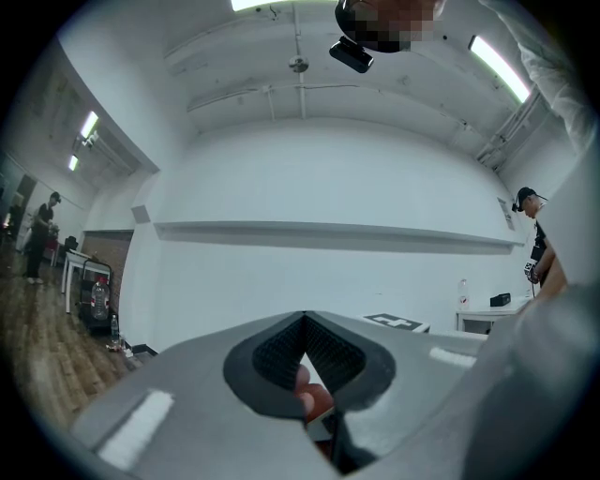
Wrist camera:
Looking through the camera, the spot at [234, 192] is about 108.7 centimetres away.
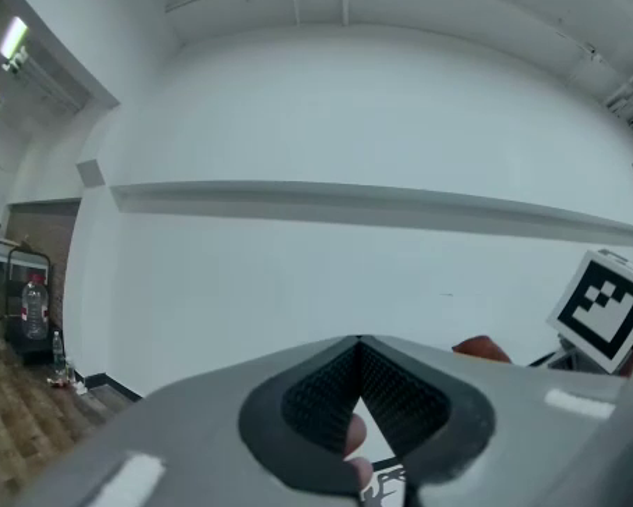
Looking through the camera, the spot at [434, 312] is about 87.4 centimetres away.
